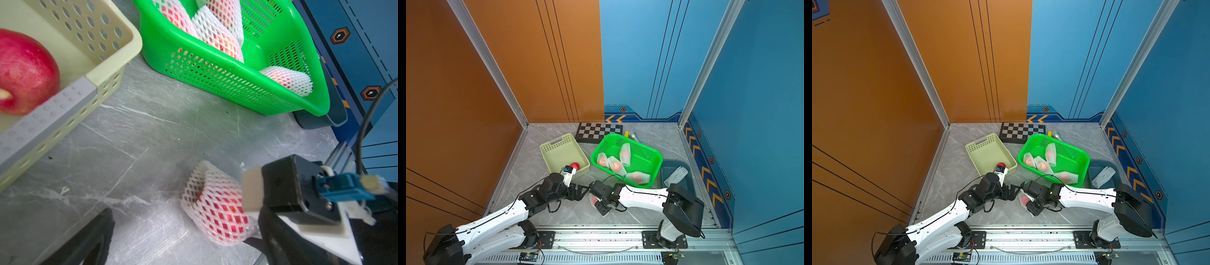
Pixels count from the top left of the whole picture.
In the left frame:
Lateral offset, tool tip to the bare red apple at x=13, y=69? The left/right displacement of the bare red apple at x=13, y=69 relative to the tool tip is 0.121 metres left.
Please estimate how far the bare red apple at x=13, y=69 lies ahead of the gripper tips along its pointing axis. The fingertips would come level with the bare red apple at x=13, y=69 after a forward move of 0.048 metres.
